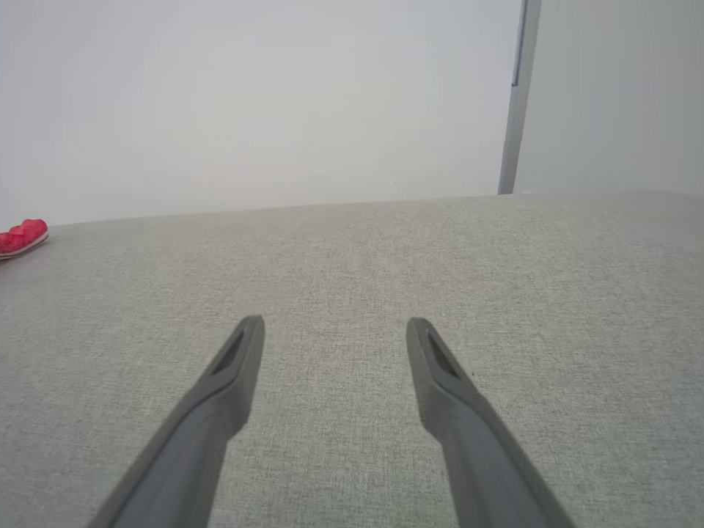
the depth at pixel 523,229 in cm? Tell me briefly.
Estimated at 34.4 cm.
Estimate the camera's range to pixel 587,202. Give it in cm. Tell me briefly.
Close to 39.6 cm.
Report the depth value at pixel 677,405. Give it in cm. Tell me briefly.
Close to 18.2 cm.
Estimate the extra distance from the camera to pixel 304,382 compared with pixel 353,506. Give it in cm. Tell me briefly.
5.5 cm farther.
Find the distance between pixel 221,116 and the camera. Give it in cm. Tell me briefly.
63.1 cm or so.
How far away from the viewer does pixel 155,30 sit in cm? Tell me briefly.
Roughly 57.3 cm.
